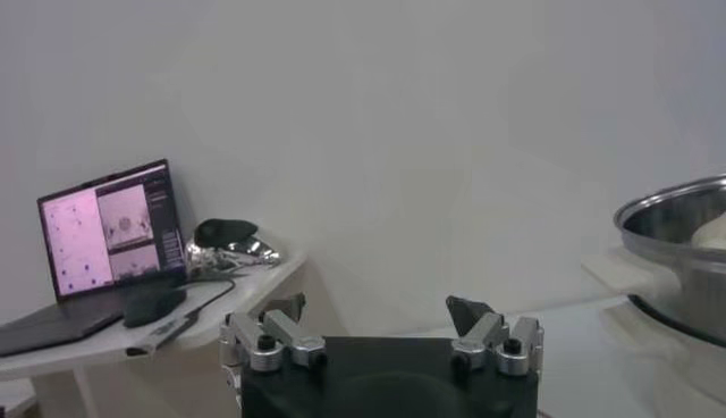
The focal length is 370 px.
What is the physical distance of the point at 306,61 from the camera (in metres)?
0.72

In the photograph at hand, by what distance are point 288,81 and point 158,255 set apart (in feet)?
1.49

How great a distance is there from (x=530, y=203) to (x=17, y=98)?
1.14 meters

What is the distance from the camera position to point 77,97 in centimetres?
82.0

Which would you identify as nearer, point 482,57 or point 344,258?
point 482,57

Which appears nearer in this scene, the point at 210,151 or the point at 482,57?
the point at 482,57

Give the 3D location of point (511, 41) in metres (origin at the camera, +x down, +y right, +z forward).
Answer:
(-0.297, 0.257, 0.651)

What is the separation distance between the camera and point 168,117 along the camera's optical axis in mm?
789

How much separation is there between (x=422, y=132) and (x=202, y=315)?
480 mm

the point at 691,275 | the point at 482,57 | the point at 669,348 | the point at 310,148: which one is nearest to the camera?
the point at 691,275

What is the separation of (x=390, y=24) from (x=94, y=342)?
27.23 inches

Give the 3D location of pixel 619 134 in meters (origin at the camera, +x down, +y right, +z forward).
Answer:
(-0.132, 0.444, 0.643)

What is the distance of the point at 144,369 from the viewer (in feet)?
2.95

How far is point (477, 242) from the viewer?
2.343ft

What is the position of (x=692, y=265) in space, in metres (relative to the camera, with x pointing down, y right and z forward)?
(0.040, 0.241, 0.272)

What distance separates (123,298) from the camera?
2.257 ft

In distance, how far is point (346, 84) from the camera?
713mm

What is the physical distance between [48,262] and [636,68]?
131.3cm

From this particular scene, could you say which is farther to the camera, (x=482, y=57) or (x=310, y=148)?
(x=310, y=148)

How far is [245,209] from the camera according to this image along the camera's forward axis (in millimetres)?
789

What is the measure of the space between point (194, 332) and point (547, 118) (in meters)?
0.65

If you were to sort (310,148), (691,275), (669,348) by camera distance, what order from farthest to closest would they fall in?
(310,148) > (669,348) > (691,275)

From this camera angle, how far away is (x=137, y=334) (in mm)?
496
